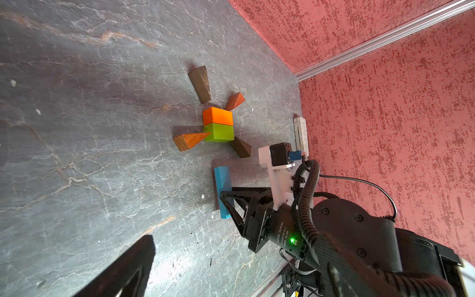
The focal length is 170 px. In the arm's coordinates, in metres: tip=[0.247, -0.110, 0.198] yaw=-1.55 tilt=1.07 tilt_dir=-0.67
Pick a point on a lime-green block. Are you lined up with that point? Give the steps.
Lime-green block: at (219, 132)
Where the gripper would land if it went straight down: (123, 218)
Error right in the image ≈ 0.133 m
Error up in the image ≈ 0.139 m
Image right, in the arm's axes = (cos(yaw), sin(yaw)) = (cos(-1.55), sin(-1.55)) = (0.021, -1.000)
Image up, in the arm's axes = (-sin(yaw), cos(yaw)) = (1.000, 0.021)
Move = error right * image right + error up * image up = 0.133 * (0.021, -1.000) + 0.139 * (1.000, 0.021) = (0.142, -0.130) m
Goal = tip + move = (0.247, -0.110) + (0.142, -0.130) = (0.389, -0.240) m
Distance to move = sqrt(0.142^2 + (-0.130)^2) = 0.193 m
Lined up (within 0.02 m)? 0.193 >= 0.02, so no
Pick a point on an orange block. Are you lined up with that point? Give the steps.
Orange block: at (217, 116)
Where the gripper would land if it went straight down: (123, 218)
Error right in the image ≈ 0.127 m
Error up in the image ≈ 0.168 m
Image right, in the arm's axes = (cos(yaw), sin(yaw)) = (cos(-1.55), sin(-1.55)) = (0.021, -1.000)
Image up, in the arm's axes = (-sin(yaw), cos(yaw)) = (1.000, 0.021)
Move = error right * image right + error up * image up = 0.127 * (0.021, -1.000) + 0.168 * (1.000, 0.021) = (0.171, -0.123) m
Goal = tip + move = (0.247, -0.110) + (0.171, -0.123) = (0.418, -0.233) m
Distance to move = sqrt(0.171^2 + (-0.123)^2) = 0.211 m
Lined up (within 0.02 m)? 0.211 >= 0.02, so no
